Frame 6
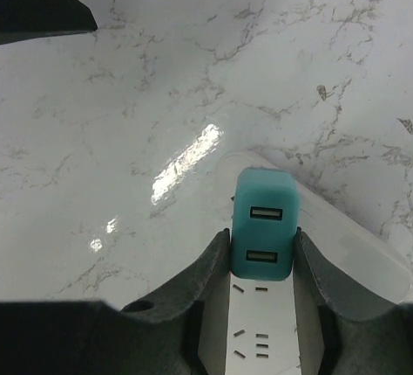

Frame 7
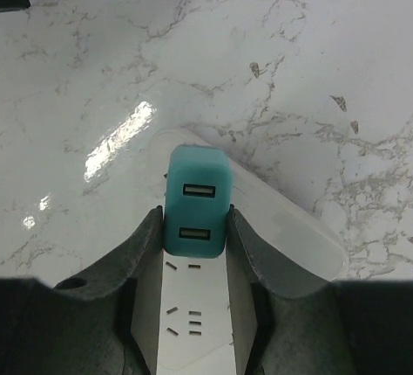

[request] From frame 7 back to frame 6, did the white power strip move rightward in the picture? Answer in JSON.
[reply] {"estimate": "yes"}
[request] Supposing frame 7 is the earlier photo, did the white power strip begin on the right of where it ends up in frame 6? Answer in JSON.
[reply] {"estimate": "no"}
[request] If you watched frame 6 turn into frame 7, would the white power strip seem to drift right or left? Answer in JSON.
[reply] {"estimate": "left"}
